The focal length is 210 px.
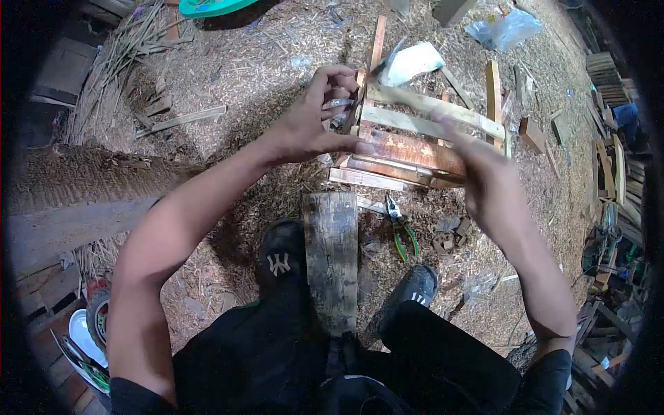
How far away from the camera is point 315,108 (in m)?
0.222

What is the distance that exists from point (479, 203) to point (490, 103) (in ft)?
0.738

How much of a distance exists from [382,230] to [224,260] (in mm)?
433

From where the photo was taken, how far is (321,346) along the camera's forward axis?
49.2 cm

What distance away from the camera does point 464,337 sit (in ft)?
0.901

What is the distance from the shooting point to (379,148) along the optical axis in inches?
9.53

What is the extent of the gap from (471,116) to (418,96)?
3.39 inches

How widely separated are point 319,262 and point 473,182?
35.7 centimetres

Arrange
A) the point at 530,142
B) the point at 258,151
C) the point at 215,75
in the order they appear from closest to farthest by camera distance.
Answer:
the point at 258,151 < the point at 215,75 < the point at 530,142

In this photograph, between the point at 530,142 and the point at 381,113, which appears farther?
the point at 530,142

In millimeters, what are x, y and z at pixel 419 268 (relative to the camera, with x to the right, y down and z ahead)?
(221, 145, 517)

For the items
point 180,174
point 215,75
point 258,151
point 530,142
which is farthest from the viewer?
point 530,142

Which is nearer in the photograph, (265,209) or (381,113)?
(381,113)

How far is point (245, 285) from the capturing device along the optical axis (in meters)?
0.547

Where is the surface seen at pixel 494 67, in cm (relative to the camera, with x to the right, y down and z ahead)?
(28.8, -26.4, 22.9)

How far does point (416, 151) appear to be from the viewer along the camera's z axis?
24.3 cm

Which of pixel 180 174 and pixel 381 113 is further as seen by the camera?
pixel 180 174

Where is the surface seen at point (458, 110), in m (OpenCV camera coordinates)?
(0.174, -0.145, 0.236)

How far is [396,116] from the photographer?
9.40 inches

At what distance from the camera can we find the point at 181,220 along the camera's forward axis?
0.624ft

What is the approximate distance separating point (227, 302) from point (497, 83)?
840 millimetres

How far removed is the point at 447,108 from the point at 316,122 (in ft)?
0.594

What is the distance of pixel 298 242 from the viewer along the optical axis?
0.483 m
